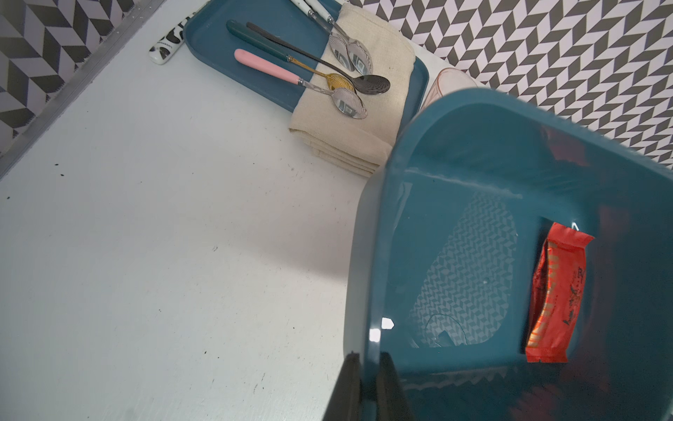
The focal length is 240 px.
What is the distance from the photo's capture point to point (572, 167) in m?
0.15

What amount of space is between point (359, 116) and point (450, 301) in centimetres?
27.5

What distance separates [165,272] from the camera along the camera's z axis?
24.6cm

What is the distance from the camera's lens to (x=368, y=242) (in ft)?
0.30

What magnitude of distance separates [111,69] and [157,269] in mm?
245

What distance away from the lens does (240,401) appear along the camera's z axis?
0.23 meters

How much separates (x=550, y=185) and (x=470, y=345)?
0.429 ft

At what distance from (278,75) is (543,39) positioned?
482mm

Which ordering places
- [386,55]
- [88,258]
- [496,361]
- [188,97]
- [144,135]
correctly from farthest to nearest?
[386,55] > [188,97] > [144,135] > [88,258] > [496,361]

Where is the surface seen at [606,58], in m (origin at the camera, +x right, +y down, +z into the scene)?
(0.477, -0.273, 0.431)

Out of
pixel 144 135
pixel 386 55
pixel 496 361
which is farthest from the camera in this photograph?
pixel 386 55

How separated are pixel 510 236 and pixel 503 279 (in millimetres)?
33

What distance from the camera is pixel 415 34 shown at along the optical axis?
46.6 centimetres

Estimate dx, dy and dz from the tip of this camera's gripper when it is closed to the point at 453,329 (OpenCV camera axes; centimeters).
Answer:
(7.9, 2.8, 8.0)

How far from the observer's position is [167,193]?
0.879 ft

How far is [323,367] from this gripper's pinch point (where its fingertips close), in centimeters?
19.9

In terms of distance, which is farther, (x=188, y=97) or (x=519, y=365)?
(x=188, y=97)

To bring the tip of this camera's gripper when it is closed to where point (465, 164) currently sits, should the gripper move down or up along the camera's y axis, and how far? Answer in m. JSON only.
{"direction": "up", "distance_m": 0.084}

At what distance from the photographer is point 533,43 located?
439 mm

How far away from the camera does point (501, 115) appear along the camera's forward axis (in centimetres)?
10.8

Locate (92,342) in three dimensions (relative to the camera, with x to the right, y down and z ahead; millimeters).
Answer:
(-234, 108, 216)

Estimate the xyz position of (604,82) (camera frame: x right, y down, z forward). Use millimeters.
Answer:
(510, -250, 465)

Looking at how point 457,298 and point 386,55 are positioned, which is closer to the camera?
point 457,298

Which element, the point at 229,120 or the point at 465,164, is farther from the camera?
the point at 229,120

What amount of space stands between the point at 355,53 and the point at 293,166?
21.2cm

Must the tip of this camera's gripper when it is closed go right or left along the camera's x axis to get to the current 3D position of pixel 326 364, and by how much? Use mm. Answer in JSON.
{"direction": "left", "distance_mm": 23}

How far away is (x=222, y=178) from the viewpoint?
11.41 inches
